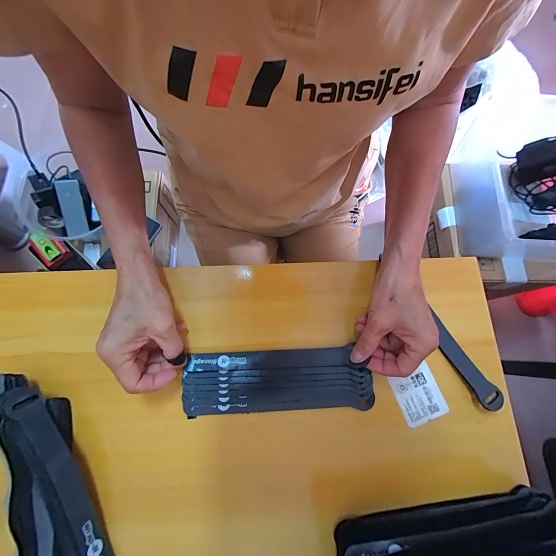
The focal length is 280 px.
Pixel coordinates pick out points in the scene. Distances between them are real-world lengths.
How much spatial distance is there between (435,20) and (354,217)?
0.29 metres

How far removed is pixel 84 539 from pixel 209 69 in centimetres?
39.1

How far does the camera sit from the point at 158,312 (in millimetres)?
259

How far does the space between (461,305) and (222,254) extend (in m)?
0.33

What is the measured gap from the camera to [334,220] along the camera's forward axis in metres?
0.45

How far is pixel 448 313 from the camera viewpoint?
34.9 centimetres

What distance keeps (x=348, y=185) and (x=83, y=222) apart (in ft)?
1.93

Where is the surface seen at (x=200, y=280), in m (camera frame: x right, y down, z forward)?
(-0.092, 0.003, 0.327)

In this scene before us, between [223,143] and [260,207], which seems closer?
[223,143]

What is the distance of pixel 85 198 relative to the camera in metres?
0.63

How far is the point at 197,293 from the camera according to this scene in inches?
12.71

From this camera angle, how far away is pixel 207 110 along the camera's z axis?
208mm

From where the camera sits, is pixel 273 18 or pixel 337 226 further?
pixel 337 226

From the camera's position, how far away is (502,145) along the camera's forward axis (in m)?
0.69

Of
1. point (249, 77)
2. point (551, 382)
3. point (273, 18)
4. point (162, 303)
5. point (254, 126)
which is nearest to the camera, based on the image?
point (273, 18)

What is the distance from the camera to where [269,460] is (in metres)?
0.28

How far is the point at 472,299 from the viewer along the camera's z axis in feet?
1.11

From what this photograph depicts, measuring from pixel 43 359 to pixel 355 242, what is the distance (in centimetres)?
44.8

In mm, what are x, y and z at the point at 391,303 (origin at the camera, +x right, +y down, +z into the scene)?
(107, 24, 260)

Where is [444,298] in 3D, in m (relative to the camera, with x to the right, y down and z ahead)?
(0.214, 0.026, 0.355)

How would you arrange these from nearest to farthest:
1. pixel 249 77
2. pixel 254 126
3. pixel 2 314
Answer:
pixel 249 77, pixel 254 126, pixel 2 314

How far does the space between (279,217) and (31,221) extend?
2.994 ft
